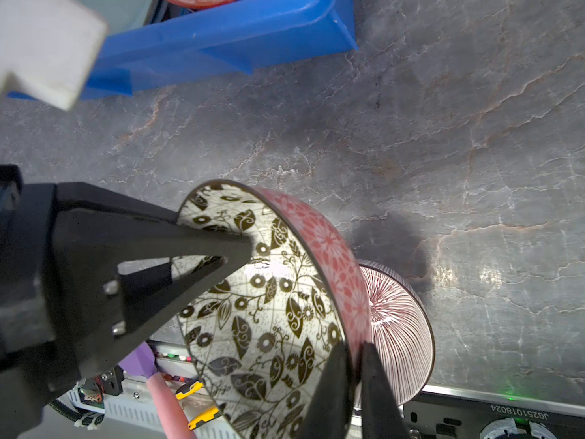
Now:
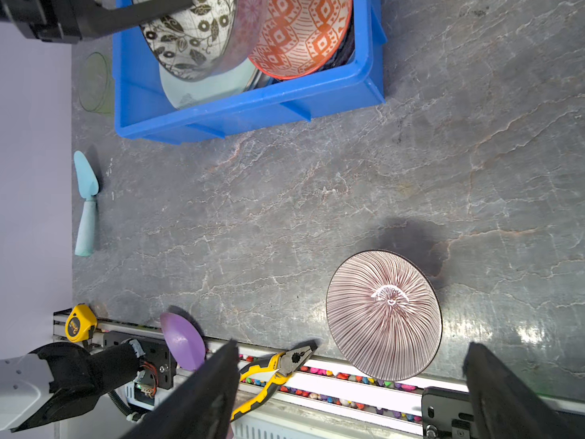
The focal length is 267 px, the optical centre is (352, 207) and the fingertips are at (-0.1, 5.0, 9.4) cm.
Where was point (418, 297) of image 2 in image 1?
[401, 306]
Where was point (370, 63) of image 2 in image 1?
out of view
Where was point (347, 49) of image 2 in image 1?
out of view
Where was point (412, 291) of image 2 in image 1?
[394, 298]
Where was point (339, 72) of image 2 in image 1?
out of view
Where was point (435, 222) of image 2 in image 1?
[424, 213]
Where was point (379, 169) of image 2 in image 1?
[351, 144]
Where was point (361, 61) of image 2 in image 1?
out of view
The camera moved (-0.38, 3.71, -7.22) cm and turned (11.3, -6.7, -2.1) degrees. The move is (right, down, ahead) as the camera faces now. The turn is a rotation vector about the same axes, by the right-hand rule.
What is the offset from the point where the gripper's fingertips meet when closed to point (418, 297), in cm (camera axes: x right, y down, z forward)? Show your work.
In image 1: (401, 306)
Lens distortion: small
With the camera's turn undone = (401, 306) rotated by (-11.3, 6.7, 2.1) degrees = (436, 379)
Parallax in y = 379 - 297 = 82 px
Pixels from centre = 379 - 207 = 172 px
Depth = (focal length * move down - pixels from centre * move ahead) / parallax = (267 * 3.71 - 172 * (-7.22)) / 82 = (990.57 - (-1241.84)) / 82 = 2232.41 / 82 = 27.2 cm
Right of the camera: about 6.8 cm
Down from the camera: about 8.7 cm
Offset = (right, down, depth) - fingertips = (6.8, 8.7, 27.2) - (-0.1, 5.0, 9.4) = (6.9, 3.7, 17.8) cm
Between the fingers? no
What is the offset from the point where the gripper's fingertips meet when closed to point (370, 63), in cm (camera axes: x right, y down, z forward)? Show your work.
In image 1: out of view, so can't triangulate
Depth: about 22.0 cm
Right of the camera: about 1.5 cm
Down from the camera: about -11.1 cm
Offset = (right, down, depth) - fingertips = (1.5, -11.1, 22.0) - (-0.1, 5.0, 9.4) = (1.6, -16.1, 12.6) cm
Between the fingers? no
